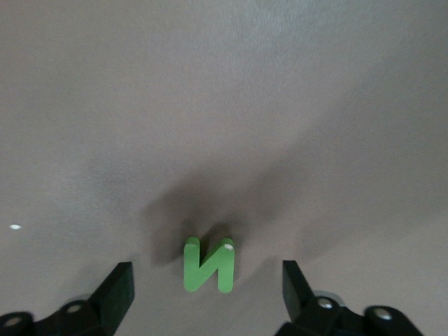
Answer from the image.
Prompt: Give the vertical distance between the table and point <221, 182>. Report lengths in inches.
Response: 0.0in.

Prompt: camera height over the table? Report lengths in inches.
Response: 6.0in.

